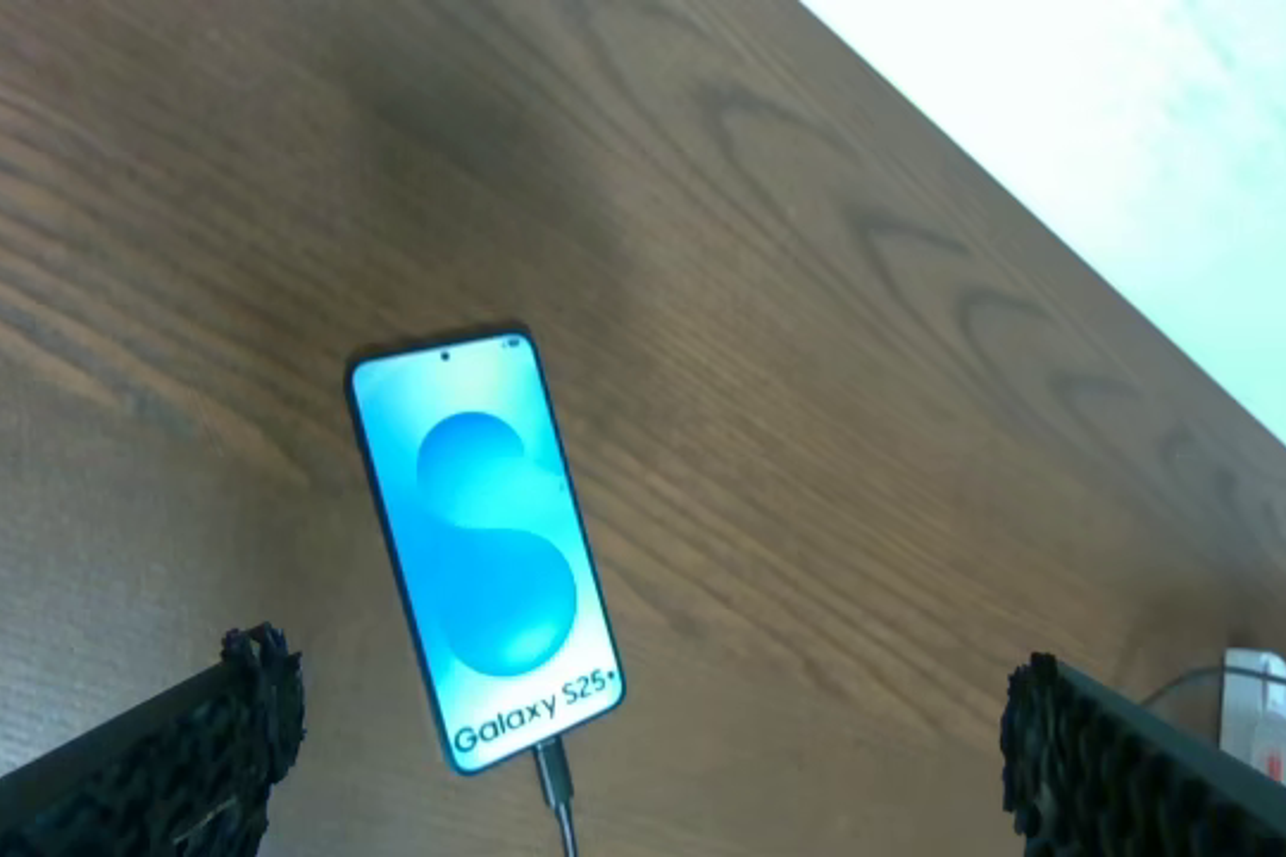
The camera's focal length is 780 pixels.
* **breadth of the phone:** 7 centimetres.
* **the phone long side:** 16 centimetres.
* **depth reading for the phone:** 29 centimetres.
